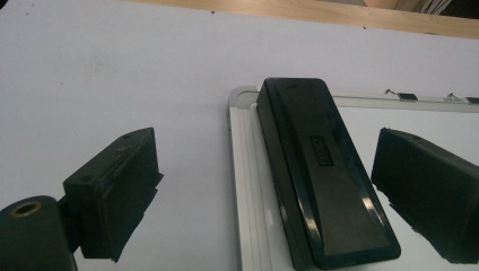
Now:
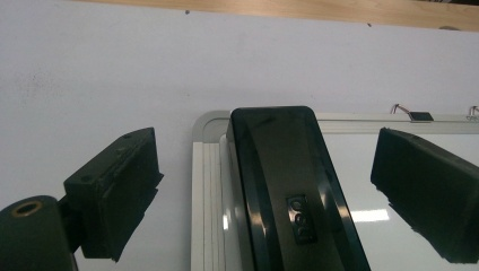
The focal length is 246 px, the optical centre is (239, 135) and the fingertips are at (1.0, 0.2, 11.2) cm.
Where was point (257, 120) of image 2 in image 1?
[284, 85]
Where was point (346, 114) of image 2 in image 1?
[348, 92]
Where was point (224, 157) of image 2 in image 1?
[255, 123]
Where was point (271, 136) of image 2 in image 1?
[295, 97]
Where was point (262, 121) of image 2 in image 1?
[288, 86]
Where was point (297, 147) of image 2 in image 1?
[316, 105]
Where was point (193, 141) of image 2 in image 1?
[230, 107]
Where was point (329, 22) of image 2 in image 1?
[331, 24]
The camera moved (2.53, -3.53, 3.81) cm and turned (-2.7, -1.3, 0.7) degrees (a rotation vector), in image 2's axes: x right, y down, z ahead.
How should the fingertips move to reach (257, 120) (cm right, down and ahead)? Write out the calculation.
Same point in image 1: (284, 85)
Lens distortion: small
Corrected for the turn = (284, 85) rotated by (2.7, 1.3, -0.7) degrees = (290, 72)
Parallax in y = 72 - 120 = -48 px
Pixels from centre = 72 - 135 = -63 px
Depth = (focal length · move down - pixels from centre · move ahead) / parallax = (246 · (-3.53) - (-63) · 3.81) / (-48) = (-868.38 - (-240.03)) / (-48) = -628.35 / (-48) = 13.1 cm
Right of the camera = (x - centre x) · depth / focal length = (257 - 239) · 13.1 / 246 = 1.0 cm
Down from the camera = (y - centre y) · depth / focal length = (120 - 135) · 13.1 / 246 = -0.8 cm
From the fingertips = (right, down, depth) - fingertips = (1.0, -0.8, 13.1) - (1.0, 0.2, 11.2) = (0.0, -1.0, 1.9) cm
Is that point where the fingertips would close? no
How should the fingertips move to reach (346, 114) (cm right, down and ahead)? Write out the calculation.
Same point in image 1: (348, 92)
Lens distortion: small
Corrected for the turn = (348, 92) rotated by (2.7, 1.3, -0.7) degrees = (355, 78)
Parallax in y = 78 - 114 = -36 px
Pixels from centre = 78 - 135 = -57 px
Depth = (focal length · move down - pixels from centre · move ahead) / parallax = (246 · (-3.53) - (-57) · 3.81) / (-36) = (-868.38 - (-217.17)) / (-36) = -651.21 / (-36) = 18.1 cm
Right of the camera = (x - centre x) · depth / focal length = (346 - 239) · 18.1 / 246 = 7.9 cm
Down from the camera = (y - centre y) · depth / focal length = (114 - 135) · 18.1 / 246 = -1.5 cm
From the fingertips = (right, down, depth) - fingertips = (7.9, -1.5, 18.1) - (1.0, 0.2, 11.2) = (6.9, -1.7, 6.9) cm
Is that point where the fingertips would close? no
